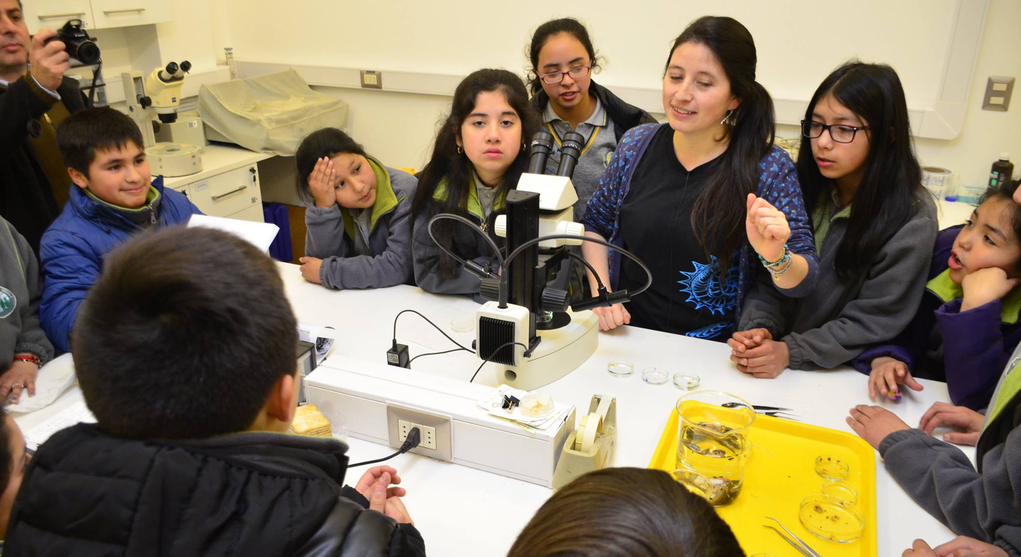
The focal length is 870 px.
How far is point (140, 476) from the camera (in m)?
0.799
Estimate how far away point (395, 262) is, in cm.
187.5
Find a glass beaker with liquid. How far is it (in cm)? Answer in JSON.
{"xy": [713, 444], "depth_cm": 121.1}
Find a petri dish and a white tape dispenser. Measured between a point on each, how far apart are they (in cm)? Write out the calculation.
Petri dish: pixel (831, 519), depth ≈ 114.8 cm
White tape dispenser: pixel (589, 442), depth ≈ 120.5 cm
Offset across the image ≈ 32.6 cm
Depth offset = 120.5 - 114.8 = 5.7 cm
Straight-line distance = sqrt(offset across the image^2 + depth offset^2) = sqrt(32.6^2 + 5.7^2) = 33.1 cm
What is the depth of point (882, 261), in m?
1.513
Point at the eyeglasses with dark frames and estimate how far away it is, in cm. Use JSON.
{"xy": [833, 130], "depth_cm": 154.2}
